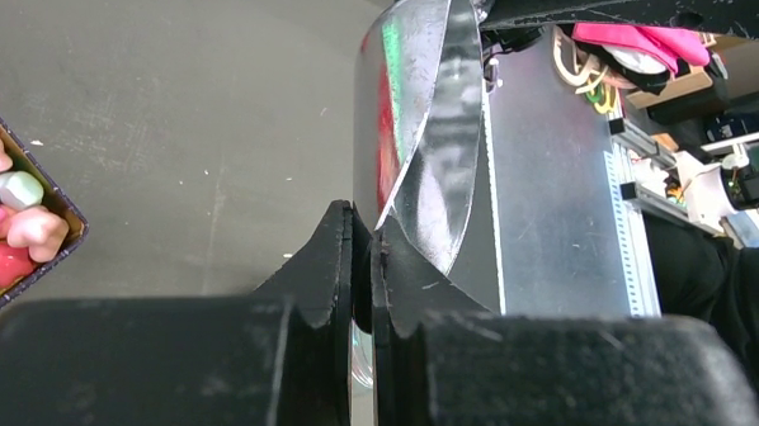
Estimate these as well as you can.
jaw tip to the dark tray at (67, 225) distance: 0.185 m
